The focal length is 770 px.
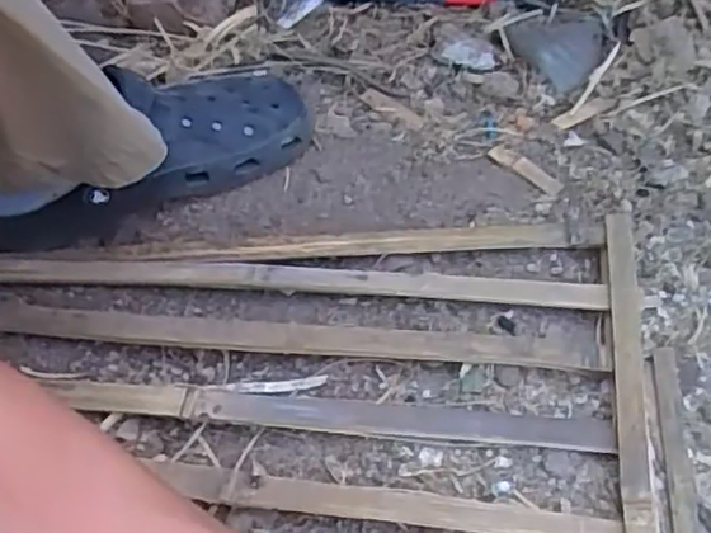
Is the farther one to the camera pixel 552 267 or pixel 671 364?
pixel 552 267

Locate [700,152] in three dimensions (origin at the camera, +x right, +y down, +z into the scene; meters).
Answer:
(0.293, -0.097, 0.639)

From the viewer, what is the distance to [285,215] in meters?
0.639

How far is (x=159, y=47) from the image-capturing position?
0.749 meters

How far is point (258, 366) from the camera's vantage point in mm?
553

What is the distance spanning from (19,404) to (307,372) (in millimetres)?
243

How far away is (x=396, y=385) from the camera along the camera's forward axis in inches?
20.87

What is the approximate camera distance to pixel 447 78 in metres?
0.703

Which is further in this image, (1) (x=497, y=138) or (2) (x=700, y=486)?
(1) (x=497, y=138)

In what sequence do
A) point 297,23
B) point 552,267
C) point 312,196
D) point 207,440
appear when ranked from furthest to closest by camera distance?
point 297,23
point 312,196
point 552,267
point 207,440

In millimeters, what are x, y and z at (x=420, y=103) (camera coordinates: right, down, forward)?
(59, -148, 697)

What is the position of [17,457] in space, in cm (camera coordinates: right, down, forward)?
(-13.6, 7.7, 31.9)

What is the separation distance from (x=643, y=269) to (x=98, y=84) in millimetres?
399

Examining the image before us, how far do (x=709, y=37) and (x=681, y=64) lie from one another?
0.183 ft

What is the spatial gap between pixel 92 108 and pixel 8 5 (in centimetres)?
8.3

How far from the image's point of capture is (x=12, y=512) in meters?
0.320

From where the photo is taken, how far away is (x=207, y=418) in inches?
20.17

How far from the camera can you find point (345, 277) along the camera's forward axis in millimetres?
569

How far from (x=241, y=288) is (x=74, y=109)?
179 mm

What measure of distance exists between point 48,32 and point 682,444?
443 mm

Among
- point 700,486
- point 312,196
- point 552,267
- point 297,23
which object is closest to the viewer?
point 700,486

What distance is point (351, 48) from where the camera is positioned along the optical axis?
73.5 centimetres

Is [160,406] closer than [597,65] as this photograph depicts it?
Yes
